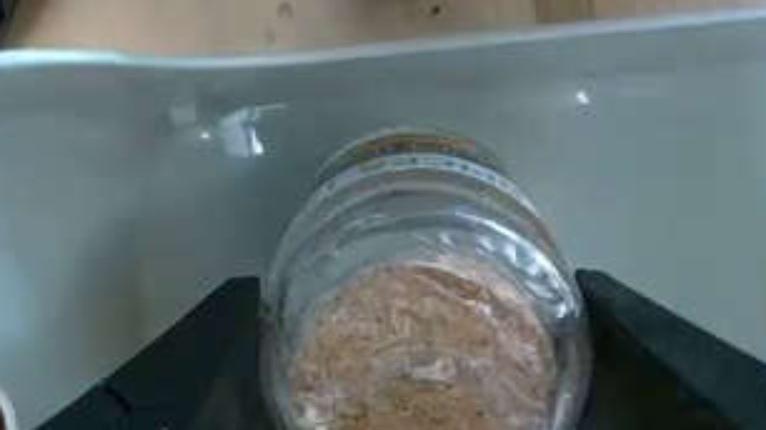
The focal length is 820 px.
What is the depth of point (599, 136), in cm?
14.6
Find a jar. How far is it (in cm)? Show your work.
Location: (424, 351)
Endpoints: (264, 320), (584, 320)
Apparent span = 584 - 264 = 320 px
True span: about 3.7 cm
Depth = focal length * true span / apparent span = 820 * 3.7 / 320 = 9.5 cm
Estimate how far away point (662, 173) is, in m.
0.147
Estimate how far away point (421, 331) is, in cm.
8.8
